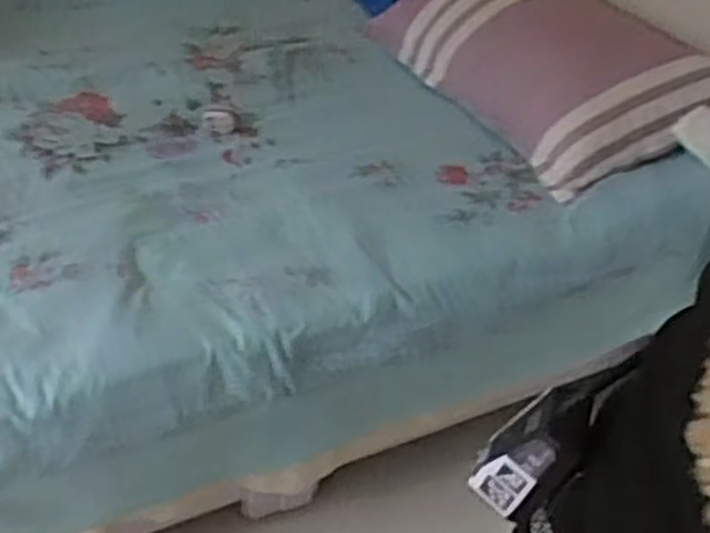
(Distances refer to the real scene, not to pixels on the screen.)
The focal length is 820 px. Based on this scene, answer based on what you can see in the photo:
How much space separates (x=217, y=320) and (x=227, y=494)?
1.095 ft

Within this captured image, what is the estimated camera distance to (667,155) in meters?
1.565

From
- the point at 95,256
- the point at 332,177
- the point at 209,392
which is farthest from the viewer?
the point at 332,177

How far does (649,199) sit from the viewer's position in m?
1.517

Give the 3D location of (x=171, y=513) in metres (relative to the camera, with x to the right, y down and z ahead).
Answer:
(-0.300, 0.405, 1.281)

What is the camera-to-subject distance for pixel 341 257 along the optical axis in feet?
4.375

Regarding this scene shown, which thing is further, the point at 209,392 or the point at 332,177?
the point at 332,177

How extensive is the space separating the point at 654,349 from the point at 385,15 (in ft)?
5.306

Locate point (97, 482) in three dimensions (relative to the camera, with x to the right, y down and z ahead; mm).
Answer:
(-366, 308, 1100)

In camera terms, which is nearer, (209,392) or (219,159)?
(209,392)

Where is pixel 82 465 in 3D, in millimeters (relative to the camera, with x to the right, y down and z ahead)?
(-376, 275, 1064)

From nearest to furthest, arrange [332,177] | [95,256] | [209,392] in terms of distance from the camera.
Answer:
[209,392] → [95,256] → [332,177]

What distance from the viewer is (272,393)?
1.187 meters

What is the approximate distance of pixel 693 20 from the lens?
1.571 meters

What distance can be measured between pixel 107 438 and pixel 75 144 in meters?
0.651

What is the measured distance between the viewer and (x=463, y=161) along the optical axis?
158.3cm

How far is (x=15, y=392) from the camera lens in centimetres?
104.3

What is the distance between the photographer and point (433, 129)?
1.630 meters

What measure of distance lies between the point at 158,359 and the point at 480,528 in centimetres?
75.9

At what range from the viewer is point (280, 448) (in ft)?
4.237

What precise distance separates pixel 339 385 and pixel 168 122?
661mm

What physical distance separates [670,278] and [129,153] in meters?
0.964
